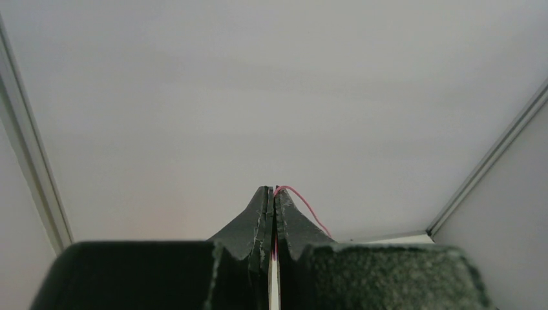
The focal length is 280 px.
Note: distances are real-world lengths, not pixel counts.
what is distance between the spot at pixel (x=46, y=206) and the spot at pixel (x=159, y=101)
Roughly 12.6 inches
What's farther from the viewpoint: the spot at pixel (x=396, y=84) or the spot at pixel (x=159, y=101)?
The spot at pixel (x=396, y=84)
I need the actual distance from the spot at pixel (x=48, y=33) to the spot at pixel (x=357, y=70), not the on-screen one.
Roughly 19.9 inches
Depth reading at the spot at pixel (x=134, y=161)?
Roughly 21.6 inches
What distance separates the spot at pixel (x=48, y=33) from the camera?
Roughly 15.3 inches
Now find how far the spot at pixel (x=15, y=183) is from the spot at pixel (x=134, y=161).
Roughly 7.6 inches
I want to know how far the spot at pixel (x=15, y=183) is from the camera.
Roughly 19.2 inches
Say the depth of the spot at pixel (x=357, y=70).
Roughly 21.8 inches
